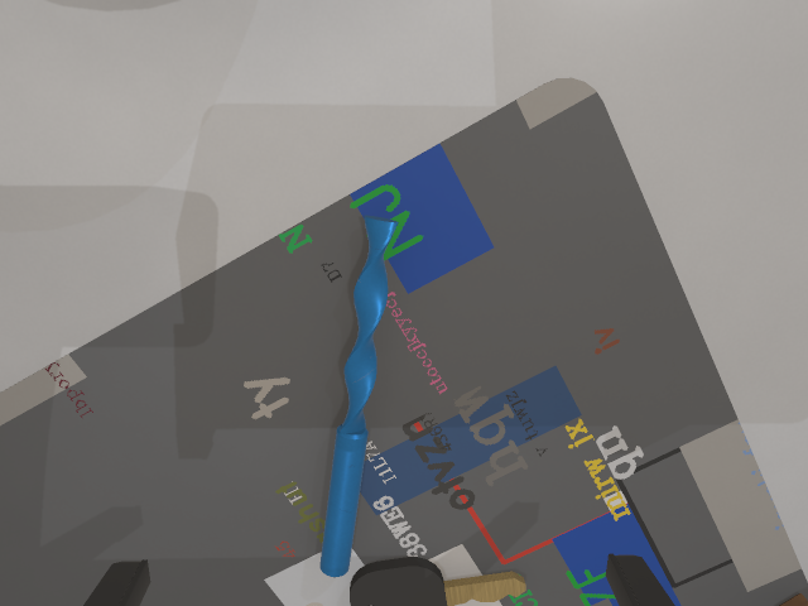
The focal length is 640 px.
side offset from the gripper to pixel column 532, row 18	right 0.03 metres
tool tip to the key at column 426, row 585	0.05 metres
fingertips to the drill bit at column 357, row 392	0.04 metres
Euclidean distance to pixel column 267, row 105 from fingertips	0.11 metres
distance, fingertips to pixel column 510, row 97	0.11 metres
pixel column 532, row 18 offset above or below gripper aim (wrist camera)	up 0.11 metres
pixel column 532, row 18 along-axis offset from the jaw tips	0.03 metres
